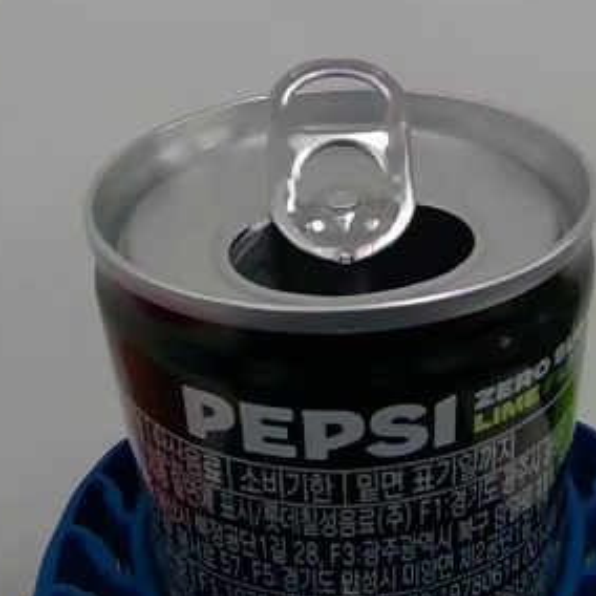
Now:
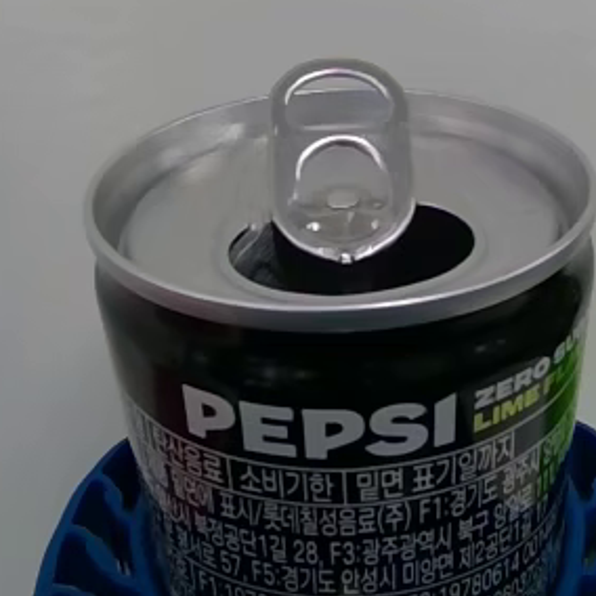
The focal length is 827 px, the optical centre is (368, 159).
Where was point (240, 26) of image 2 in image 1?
[447, 72]
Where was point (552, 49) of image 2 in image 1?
out of view
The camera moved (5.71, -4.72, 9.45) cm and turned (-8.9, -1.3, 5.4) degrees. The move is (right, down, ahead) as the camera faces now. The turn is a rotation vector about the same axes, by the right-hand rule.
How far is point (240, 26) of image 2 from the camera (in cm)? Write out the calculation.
Match in image 1: (447, 72)
Lens distortion: small
Without the rotation = (447, 72) rotated by (8.9, 1.3, -5.4) degrees = (454, -70)
Shift in x = 454 − 240 = 214 px
Pixels from centre = 454 − 368 = 86 px
Depth = (focal length × move right − pixels from centre × move ahead) / shift = (827 × 5.71 − 86 × 9.45) / 214 = (4722.17 − 812.7) / 214 = 3909.47 / 214 = 18.3 cm
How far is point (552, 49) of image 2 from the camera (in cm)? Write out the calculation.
Match in image 1: out of view, so can't triangulate
Estimated depth ≈ 21.9 cm
